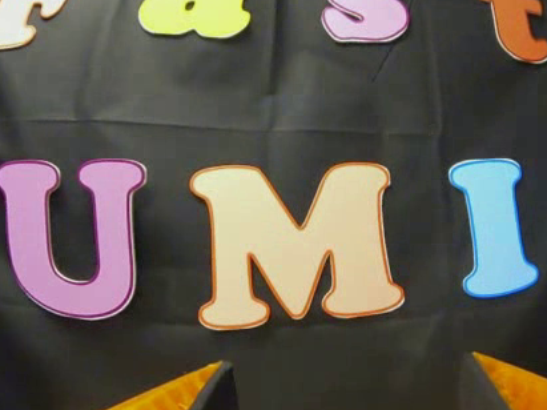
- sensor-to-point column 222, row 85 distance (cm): 70.7
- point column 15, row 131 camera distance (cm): 68.7
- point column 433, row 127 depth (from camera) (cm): 71.9
